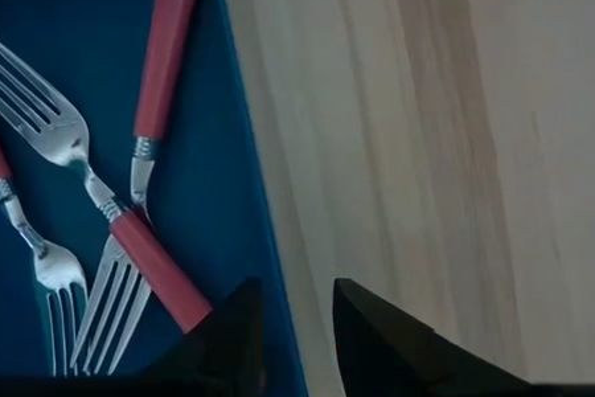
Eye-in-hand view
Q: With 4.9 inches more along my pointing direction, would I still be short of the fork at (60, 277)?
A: no
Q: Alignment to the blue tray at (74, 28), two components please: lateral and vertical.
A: It needs 3.9 inches left and 2.9 inches up.
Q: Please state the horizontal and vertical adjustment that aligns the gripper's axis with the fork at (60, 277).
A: You'd move 4.2 inches left and 1.3 inches down.
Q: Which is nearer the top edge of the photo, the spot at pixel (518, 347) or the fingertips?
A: The fingertips are nearer the top of the photo than the spot at pixel (518, 347).
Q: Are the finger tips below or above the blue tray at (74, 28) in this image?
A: The finger tips appear below the blue tray at (74, 28) in the image.
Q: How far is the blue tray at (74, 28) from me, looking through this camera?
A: 7.6 inches.
